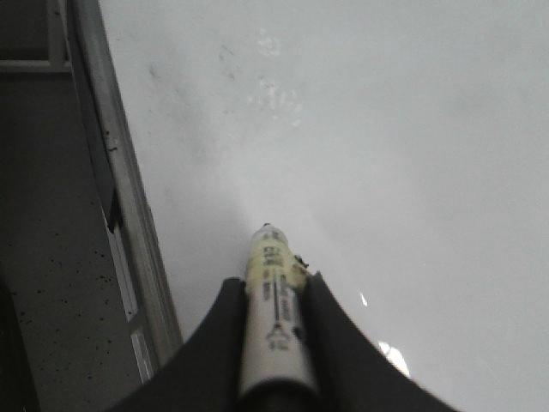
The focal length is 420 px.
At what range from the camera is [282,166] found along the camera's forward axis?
0.265 metres

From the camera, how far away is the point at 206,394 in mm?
65

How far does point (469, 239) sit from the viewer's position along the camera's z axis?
22.2cm

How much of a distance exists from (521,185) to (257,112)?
15.8 centimetres

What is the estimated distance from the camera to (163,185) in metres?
0.294

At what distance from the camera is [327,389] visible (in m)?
0.072

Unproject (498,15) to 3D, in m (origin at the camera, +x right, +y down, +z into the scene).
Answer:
(0.121, -0.099, 0.232)

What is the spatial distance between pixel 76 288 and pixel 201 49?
932 mm

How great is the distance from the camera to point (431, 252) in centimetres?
22.8

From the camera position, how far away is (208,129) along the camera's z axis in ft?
0.946

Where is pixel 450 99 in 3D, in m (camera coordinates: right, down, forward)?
(0.096, -0.054, 0.235)

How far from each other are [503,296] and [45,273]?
3.566ft

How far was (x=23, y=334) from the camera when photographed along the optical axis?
0.968 metres

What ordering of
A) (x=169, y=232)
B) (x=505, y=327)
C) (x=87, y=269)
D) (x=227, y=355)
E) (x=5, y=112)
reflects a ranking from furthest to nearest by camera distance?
(x=5, y=112) → (x=87, y=269) → (x=169, y=232) → (x=505, y=327) → (x=227, y=355)

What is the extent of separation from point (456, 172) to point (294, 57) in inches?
4.88

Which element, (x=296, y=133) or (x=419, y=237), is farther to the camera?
(x=296, y=133)

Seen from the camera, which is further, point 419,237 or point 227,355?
point 419,237

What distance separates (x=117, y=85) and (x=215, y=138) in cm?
9.7

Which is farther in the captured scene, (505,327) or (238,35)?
(238,35)

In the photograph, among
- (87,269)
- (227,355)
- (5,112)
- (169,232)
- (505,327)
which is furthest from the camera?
(5,112)

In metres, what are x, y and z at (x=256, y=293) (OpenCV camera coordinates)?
(-0.006, 0.025, 0.110)

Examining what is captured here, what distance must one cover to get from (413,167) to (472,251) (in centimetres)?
5.4

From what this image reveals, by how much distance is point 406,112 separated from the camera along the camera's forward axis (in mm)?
242
